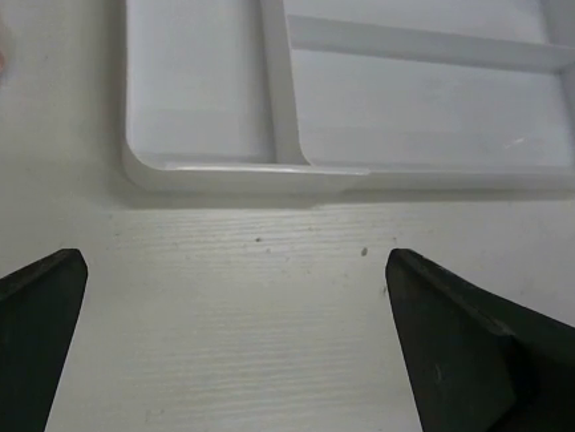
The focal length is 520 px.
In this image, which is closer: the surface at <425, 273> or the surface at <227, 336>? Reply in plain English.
It's the surface at <425, 273>.

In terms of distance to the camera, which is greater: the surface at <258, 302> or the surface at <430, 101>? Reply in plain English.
The surface at <430, 101> is deeper.

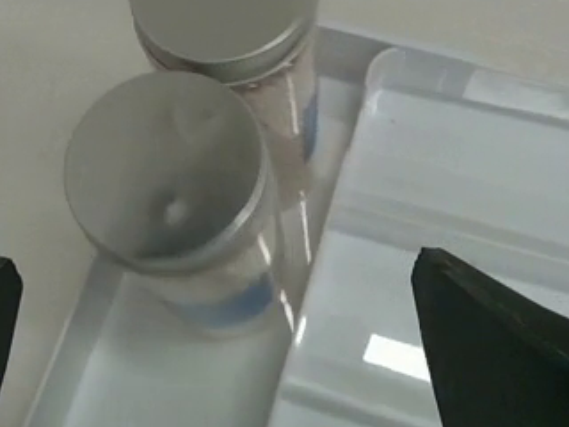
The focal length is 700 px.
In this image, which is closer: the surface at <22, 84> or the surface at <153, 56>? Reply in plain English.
It's the surface at <153, 56>.

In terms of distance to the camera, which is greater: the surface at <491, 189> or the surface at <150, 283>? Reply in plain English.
The surface at <491, 189> is deeper.

